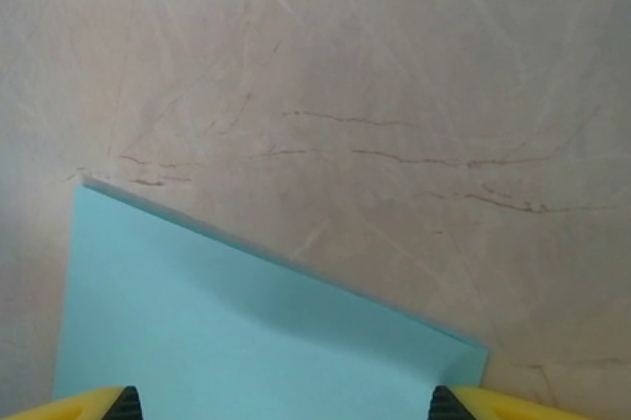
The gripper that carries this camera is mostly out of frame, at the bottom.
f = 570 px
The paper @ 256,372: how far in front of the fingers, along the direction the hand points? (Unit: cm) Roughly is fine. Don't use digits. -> Two centimetres.
